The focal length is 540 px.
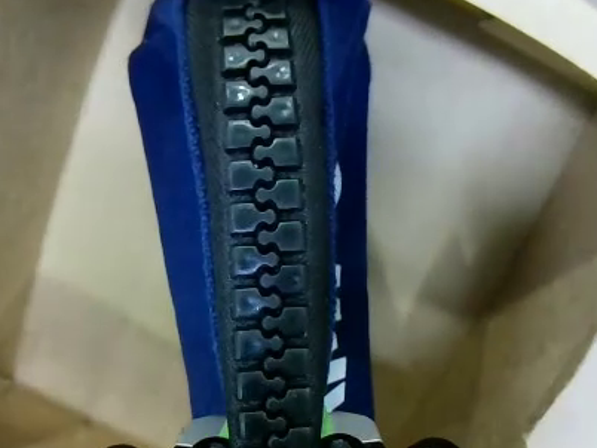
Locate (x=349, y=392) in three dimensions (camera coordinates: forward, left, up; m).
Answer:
(0.133, -0.014, -0.043)

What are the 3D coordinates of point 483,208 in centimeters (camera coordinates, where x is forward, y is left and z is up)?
(20.8, -7.4, 0.7)

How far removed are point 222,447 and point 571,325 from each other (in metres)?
0.11

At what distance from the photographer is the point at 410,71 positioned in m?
0.19

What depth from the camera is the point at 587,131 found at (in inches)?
7.48

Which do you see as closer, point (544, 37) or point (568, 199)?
point (544, 37)

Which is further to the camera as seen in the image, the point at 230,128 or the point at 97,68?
the point at 97,68

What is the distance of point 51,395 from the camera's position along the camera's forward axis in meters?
0.24

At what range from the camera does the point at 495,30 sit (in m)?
0.19

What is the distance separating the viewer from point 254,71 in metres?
0.07

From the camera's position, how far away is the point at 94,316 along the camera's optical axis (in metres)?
0.23

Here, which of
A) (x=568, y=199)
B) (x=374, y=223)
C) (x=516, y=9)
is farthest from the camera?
(x=374, y=223)

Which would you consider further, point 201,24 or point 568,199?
point 568,199

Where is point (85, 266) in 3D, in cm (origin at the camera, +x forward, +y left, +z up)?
(22.3, 9.3, -1.8)

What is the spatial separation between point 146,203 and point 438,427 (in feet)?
0.49

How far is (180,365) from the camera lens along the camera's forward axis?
0.771 feet

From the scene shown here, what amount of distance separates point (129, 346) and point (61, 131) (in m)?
0.10

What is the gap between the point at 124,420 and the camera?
9.64 inches

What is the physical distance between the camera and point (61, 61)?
17.0cm

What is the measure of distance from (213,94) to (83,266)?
17.3cm

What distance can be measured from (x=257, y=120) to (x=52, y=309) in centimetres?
19.6

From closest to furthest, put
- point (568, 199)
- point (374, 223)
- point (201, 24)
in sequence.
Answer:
point (201, 24) < point (568, 199) < point (374, 223)
